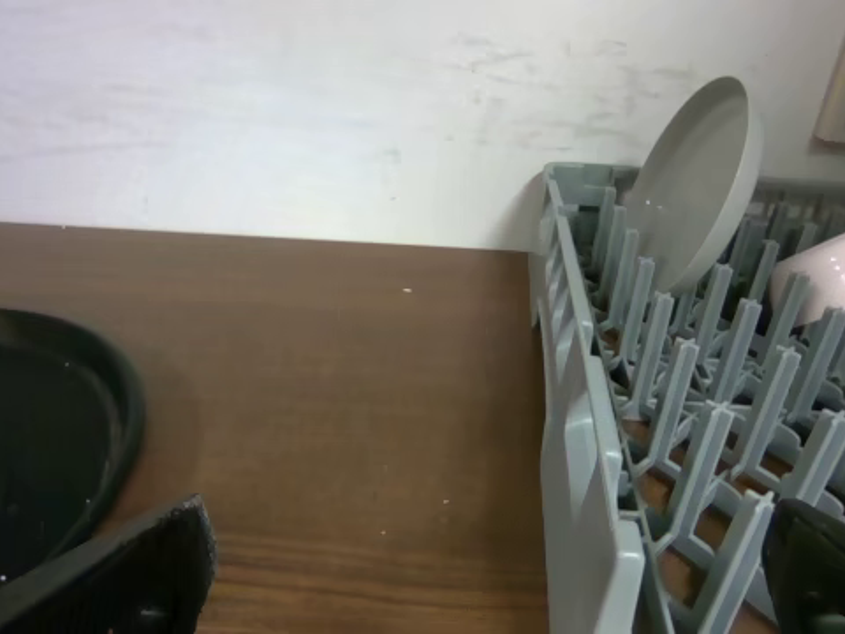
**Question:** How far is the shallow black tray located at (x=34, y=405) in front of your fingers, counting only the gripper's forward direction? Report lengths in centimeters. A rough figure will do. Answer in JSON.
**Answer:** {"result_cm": 23}

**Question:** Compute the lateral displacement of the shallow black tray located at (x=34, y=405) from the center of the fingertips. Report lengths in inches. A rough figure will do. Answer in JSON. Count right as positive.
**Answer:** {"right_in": -11}

